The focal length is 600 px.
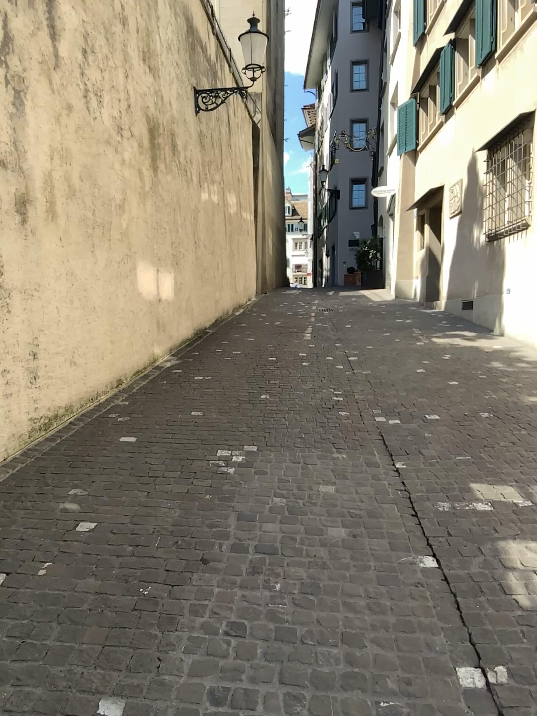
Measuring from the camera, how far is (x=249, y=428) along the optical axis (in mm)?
4766

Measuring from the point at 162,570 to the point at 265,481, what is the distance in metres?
1.17

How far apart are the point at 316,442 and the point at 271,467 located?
62 centimetres

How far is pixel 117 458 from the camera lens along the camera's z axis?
3.98m

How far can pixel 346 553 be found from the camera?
9.39 feet

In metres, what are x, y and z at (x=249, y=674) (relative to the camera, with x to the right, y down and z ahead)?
(-0.07, 1.08, 2.03)

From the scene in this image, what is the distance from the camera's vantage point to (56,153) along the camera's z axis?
4.70 meters

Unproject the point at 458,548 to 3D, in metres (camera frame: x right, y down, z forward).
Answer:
(0.92, 0.94, 2.92)

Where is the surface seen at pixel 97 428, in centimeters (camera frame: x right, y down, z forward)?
(-134, 56, 464)

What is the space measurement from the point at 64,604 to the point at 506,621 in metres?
1.74

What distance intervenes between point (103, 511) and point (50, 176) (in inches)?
107

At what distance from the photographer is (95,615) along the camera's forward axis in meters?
2.30

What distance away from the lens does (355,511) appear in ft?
10.9

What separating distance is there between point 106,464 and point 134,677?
2.01 metres

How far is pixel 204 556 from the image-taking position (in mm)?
2787

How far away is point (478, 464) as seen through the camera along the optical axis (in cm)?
397

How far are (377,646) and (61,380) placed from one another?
3.25 metres

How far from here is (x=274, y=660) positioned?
6.90 feet
